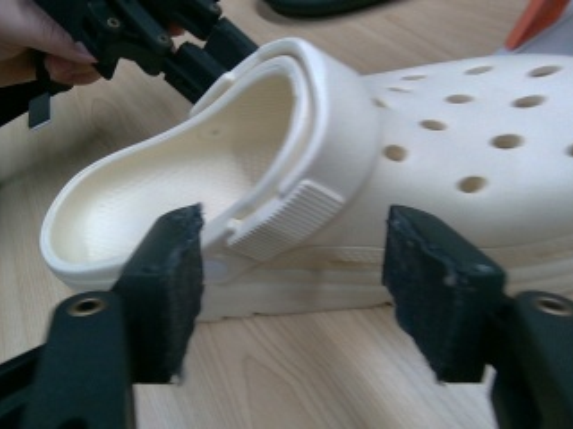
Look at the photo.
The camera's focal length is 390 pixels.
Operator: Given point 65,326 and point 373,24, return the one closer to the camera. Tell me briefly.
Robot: I'd say point 65,326.
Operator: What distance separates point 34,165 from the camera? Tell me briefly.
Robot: 30 cm, roughly.
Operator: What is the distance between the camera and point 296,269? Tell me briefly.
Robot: Maybe 16 cm.
